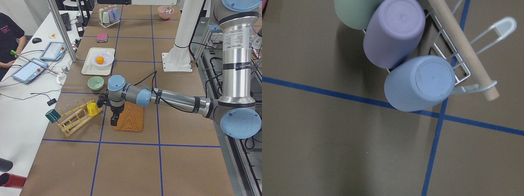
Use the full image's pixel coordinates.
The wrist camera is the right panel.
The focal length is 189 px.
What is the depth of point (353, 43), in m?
0.356
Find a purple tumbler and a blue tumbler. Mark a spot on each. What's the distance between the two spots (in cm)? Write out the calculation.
Purple tumbler: at (393, 32), depth ≈ 19.8 cm
Blue tumbler: at (422, 83), depth ≈ 19.7 cm
Difference in the image plane ≈ 6.2 cm
Depth difference = 19.8 − 19.7 = 0.1 cm
Distance = √(difference in the image plane² + depth difference²) = √(6.2² + 0.1²) = 6.2 cm
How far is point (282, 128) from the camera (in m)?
0.351
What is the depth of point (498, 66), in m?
0.367
